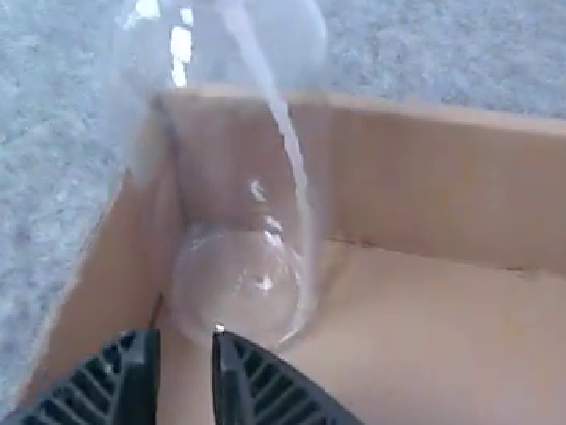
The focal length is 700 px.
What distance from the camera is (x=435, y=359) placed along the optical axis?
0.187 metres

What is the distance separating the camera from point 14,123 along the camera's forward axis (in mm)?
247

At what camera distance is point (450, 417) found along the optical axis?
0.178 metres

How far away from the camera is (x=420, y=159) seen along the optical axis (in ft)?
0.577

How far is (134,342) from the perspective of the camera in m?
0.120

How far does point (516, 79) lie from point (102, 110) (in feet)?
0.484

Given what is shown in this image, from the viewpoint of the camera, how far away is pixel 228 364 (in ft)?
0.393

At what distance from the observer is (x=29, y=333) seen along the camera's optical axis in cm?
19.6

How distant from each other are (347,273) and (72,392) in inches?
4.32

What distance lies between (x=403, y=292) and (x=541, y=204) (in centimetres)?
4.4

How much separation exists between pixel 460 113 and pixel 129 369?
0.098 metres

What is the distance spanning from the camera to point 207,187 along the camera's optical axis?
0.186 meters

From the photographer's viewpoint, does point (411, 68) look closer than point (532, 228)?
No

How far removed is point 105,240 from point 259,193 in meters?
0.046

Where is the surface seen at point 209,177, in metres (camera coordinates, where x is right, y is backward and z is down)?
(-0.019, -0.182, -0.009)

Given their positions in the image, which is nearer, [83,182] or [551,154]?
[551,154]

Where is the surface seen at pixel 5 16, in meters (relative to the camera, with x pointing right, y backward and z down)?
(-0.114, -0.285, -0.081)

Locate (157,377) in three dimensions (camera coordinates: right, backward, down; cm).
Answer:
(-2.2, -12.3, 2.9)

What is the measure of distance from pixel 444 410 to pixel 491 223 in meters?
0.049

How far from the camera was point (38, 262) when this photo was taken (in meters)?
0.210
